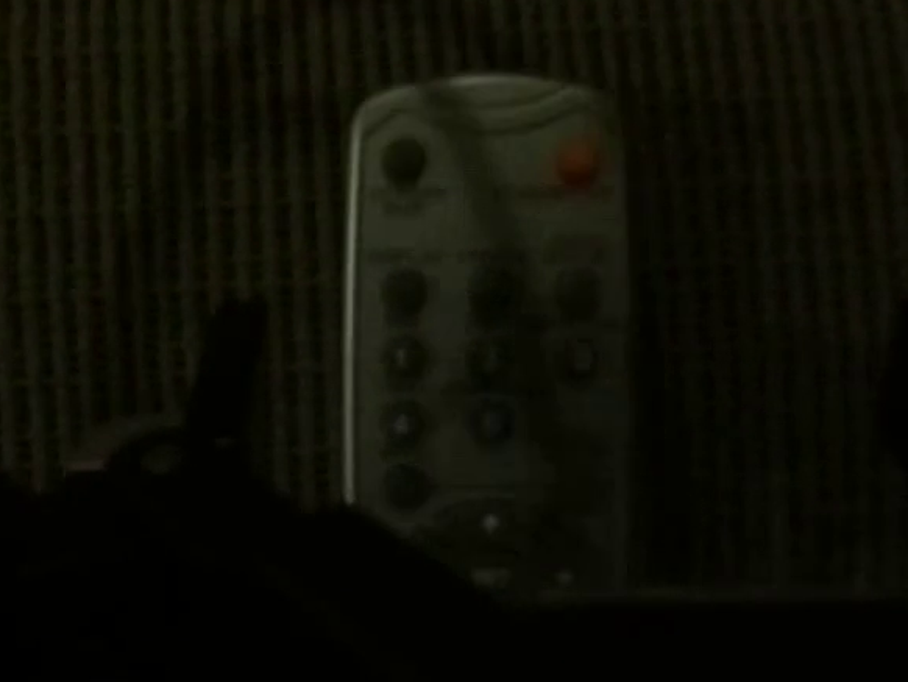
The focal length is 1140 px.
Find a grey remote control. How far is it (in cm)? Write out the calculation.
Position in the image: (487, 262)
Opposite edges: (342, 332), (629, 332)
Span in the image = 629 - 342 = 287 px
Actual span ≈ 4.8 cm
Depth = focal length × actual span / span in the image = 1140 × 4.8 / 287 = 19.1 cm
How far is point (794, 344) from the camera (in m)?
0.201
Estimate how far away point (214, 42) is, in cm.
20.8
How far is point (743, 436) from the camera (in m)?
0.201
